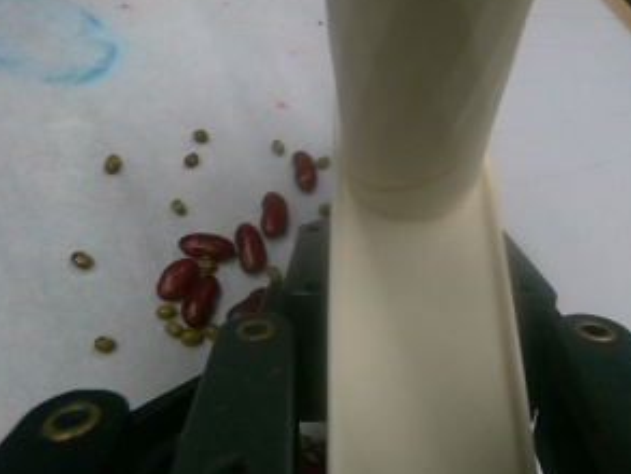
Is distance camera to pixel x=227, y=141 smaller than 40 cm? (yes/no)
Yes.
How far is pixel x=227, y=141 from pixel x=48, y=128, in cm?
5.4 cm.
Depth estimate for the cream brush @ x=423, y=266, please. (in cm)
8.1 cm.
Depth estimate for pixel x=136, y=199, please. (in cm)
14.9 cm.
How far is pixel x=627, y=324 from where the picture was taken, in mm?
181 mm.
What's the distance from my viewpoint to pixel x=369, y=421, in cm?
6.7 cm.
